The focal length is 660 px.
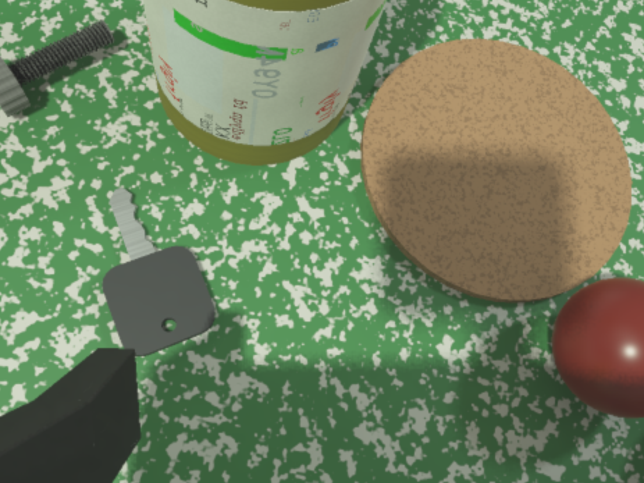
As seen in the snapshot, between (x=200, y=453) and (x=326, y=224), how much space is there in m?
0.08

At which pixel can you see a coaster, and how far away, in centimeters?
(495, 170), 21.8 centimeters

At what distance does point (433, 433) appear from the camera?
0.19 m

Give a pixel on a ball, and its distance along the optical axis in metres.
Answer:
[626,347], 0.170 metres

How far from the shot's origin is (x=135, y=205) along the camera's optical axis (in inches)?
7.87

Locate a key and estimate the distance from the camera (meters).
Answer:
(153, 288), 0.190 meters

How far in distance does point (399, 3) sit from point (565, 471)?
6.57 inches

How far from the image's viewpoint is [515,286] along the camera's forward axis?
206 millimetres

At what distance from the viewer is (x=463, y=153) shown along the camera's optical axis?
21.8 centimetres

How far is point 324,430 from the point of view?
18.9 cm

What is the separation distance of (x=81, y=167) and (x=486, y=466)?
149mm

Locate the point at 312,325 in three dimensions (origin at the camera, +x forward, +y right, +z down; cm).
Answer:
(19.7, -0.3, 2.5)

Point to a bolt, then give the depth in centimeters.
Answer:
[35,64], 19.6 centimeters

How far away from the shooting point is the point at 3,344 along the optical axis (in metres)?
0.18

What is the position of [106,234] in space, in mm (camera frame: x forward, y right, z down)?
(196, -63, -2)

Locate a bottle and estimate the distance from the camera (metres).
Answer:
(264,3), 0.133 metres

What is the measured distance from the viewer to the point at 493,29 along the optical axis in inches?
9.47

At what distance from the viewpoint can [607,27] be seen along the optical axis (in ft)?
0.82
